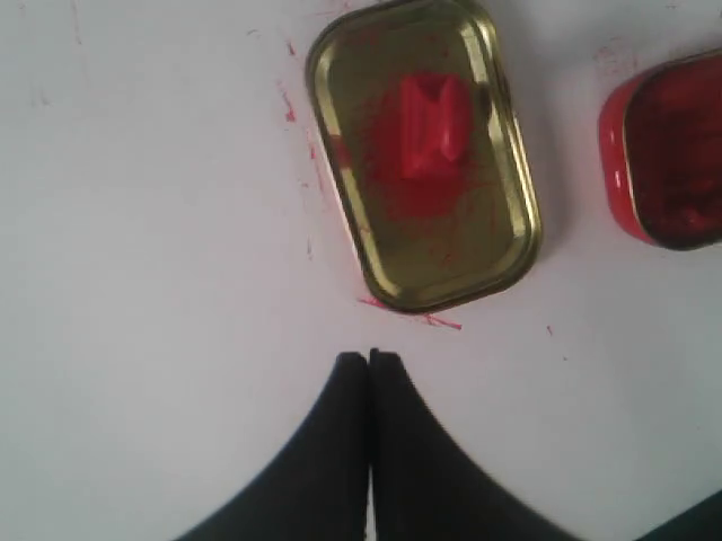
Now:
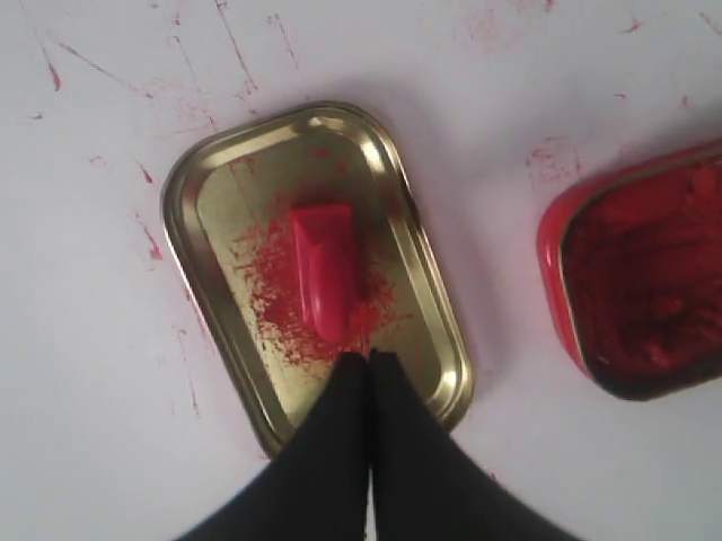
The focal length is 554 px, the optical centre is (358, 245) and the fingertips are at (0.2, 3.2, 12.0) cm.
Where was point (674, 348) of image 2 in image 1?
[706, 215]
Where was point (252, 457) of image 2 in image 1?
[352, 303]
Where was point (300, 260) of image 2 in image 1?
[409, 122]
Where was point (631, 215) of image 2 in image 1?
[679, 99]
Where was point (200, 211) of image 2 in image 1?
[333, 79]
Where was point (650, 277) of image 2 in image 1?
[689, 157]
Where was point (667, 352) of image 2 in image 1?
[701, 217]
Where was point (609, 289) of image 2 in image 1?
[657, 162]
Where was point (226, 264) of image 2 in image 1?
[346, 128]
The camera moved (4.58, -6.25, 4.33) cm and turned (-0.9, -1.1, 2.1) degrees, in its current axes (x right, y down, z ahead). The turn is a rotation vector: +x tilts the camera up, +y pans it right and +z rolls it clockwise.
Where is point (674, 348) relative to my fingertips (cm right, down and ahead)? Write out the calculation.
In image 1: (706, 215)
Lens distortion: small
Without the rotation = (706, 215) rotated by (0.9, 1.1, -2.1) degrees = (720, 193)
Shift in y = 193 - 348 = -155 px
Pixels from centre = 193 - 245 = -52 px
Depth = (focal length × move down - pixels from centre × move ahead) / shift = (554 × (-6.25) - (-52) × 4.33) / (-155) = (-3462.5 - (-225.16)) / (-155) = -3237.34 / (-155) = 20.9 cm
Right of the camera ≈ 11.7 cm
Down from the camera ≈ 3.9 cm
From the fingertips = (right, down, depth) - fingertips = (11.7, 3.9, 20.9) - (0.2, 3.2, 12.0) = (11.5, 0.7, 8.9) cm
Between the fingers? no
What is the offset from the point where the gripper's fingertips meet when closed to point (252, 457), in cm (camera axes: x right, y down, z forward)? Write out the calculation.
In image 1: (352, 303)
Lens distortion: small
Without the rotation = (352, 303) rotated by (0.9, 1.1, -2.1) degrees = (365, 294)
Shift in y = 294 - 457 = -163 px
Pixels from centre = 294 - 245 = 49 px
Depth = (focal length × move down - pixels from centre × move ahead) / shift = (554 × (-6.25) - 49 × 4.33) / (-163) = (-3462.5 - 212.17) / (-163) = -3674.67 / (-163) = 22.5 cm
Right of the camera = (x - centre x) × depth / focal length = (252 - 358) × 22.5 / 554 = -4.3 cm
Down from the camera = (y - centre y) × depth / focal length = (457 - 245) × 22.5 / 554 = 8.6 cm
From the fingertips = (right, down, depth) - fingertips = (-4.3, 8.6, 22.5) - (0.2, 3.2, 12.0) = (-4.5, 5.4, 10.5) cm
Between the fingers? no
